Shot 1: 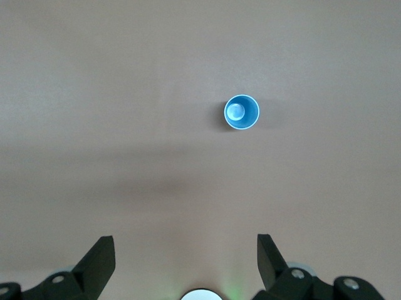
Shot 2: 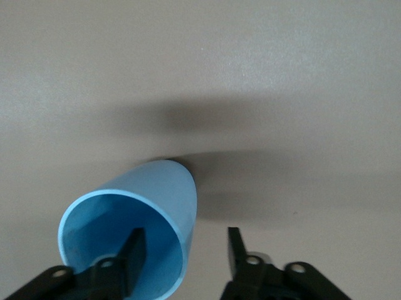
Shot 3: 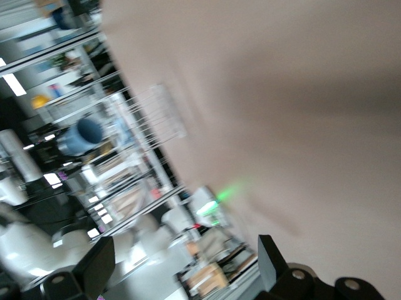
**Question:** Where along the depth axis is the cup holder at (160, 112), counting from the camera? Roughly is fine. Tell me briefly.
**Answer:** It's 114 centimetres away.

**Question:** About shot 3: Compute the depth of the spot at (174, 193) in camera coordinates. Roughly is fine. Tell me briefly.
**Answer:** About 184 centimetres.

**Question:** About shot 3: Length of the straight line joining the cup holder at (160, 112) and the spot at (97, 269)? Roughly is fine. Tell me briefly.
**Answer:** Estimated: 105 centimetres.

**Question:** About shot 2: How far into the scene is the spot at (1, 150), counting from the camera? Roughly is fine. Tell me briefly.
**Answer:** Looks like 26 centimetres.

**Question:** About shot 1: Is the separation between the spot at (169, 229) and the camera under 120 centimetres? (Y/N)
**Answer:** Y

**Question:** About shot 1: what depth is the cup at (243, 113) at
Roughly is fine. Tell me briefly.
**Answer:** The camera is 64 centimetres from the cup at (243, 113).

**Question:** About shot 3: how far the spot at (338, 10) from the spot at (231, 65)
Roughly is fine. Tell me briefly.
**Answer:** Roughly 24 centimetres in a straight line.

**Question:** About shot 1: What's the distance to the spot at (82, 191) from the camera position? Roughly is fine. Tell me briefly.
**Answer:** Around 70 centimetres.

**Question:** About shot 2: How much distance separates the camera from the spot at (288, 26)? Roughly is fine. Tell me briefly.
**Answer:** Maybe 20 centimetres.

